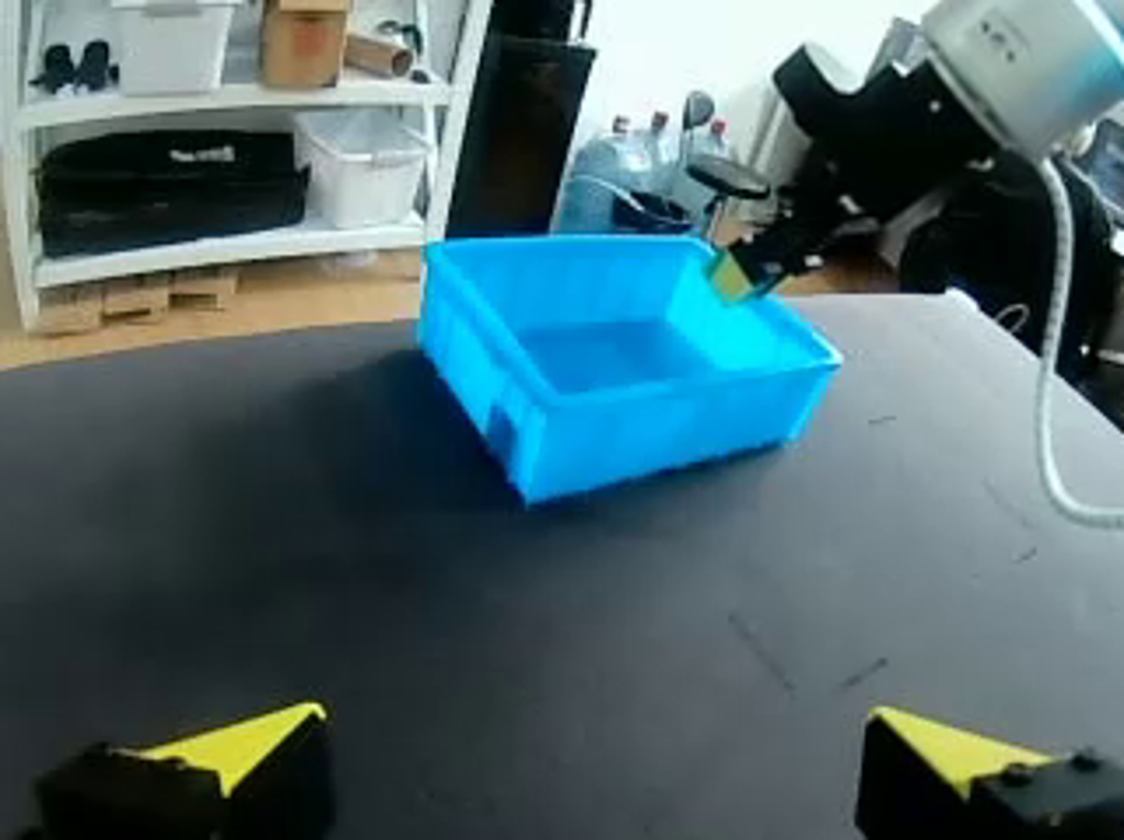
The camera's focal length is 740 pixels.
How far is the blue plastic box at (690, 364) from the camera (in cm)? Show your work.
Physical size ~ 24.8 cm
Opposite edges: (443, 373), (839, 359)
Size in pixels = sqrt((839 - 443)**2 + (373 - 359)**2) = 396 px
Depth = focal length * physical size / size in pixels = 740 * 24.8 / 396 = 46.3 cm
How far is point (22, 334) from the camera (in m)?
1.36
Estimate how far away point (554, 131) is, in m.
1.99
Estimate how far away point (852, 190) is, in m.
0.35
